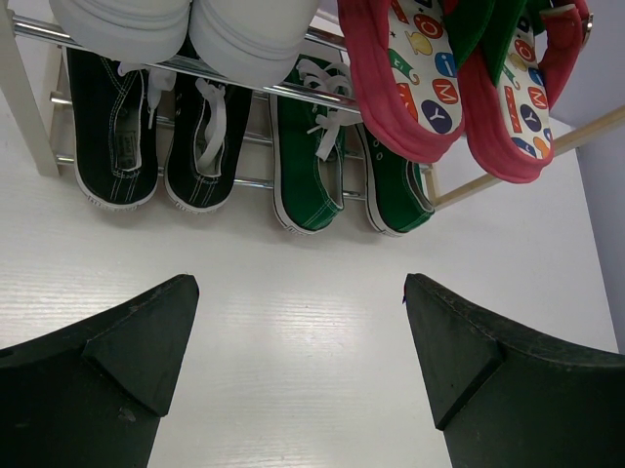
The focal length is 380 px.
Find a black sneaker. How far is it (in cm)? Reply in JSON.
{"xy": [115, 165], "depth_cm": 29.0}
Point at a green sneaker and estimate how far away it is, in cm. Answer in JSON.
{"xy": [397, 205], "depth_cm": 43.2}
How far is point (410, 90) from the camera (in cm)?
26.2
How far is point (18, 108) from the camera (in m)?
0.26
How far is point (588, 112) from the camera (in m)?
0.77
